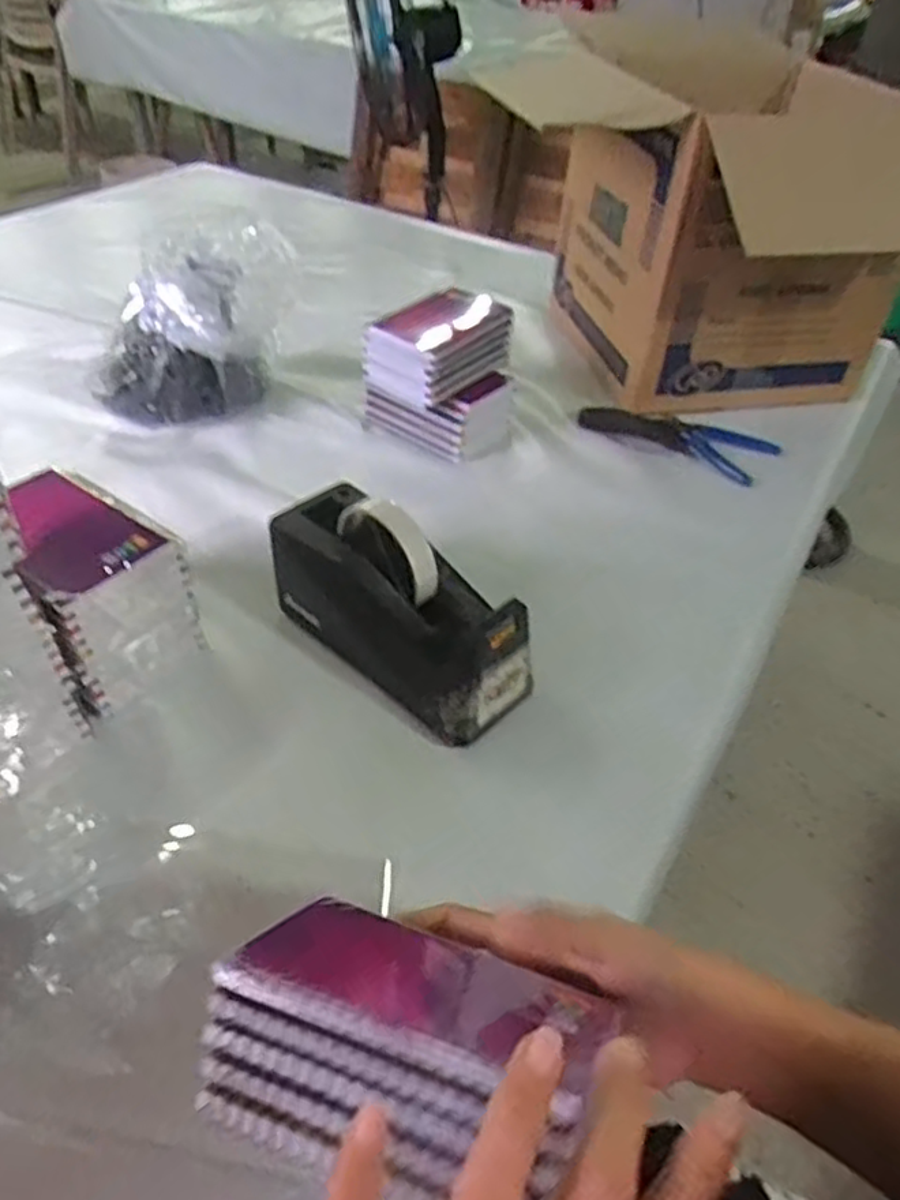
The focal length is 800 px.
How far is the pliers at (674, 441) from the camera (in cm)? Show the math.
Edge pixels: (577, 414), (751, 478)
Real span across the view: about 19.8 cm
Span in the image = sqrt((751 - 577)^2 + (478 - 414)^2) = 185 px
Distance = focal length * real span / span in the image = 800 * 19.8 / 185 = 85.6 cm
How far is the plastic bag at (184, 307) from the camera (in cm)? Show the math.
Edge pixels: (239, 213), (168, 425)
Real span across the view: about 22.9 cm
Span in the image = sqrt((239 - 168)^2 + (425 - 213)^2) = 224 px
Distance = focal length * real span / span in the image = 800 * 22.9 / 224 = 81.8 cm
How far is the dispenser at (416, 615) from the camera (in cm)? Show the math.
Edge pixels: (282, 510), (520, 703)
Real span across the view: about 22.0 cm
Span in the image = sqrt((520 - 282)^2 + (703 - 510)^2) = 306 px
Distance = focal length * real span / span in the image = 800 * 22.0 / 306 = 57.5 cm
